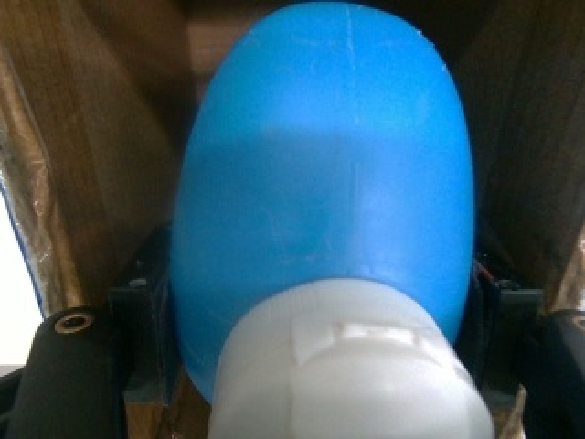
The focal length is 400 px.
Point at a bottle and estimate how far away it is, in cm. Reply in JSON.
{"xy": [326, 196], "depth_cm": 6.3}
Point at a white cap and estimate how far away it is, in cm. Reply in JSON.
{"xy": [340, 368], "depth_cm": 4.9}
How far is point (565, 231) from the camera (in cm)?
5.9
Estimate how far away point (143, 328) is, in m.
0.07
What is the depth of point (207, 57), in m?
0.21
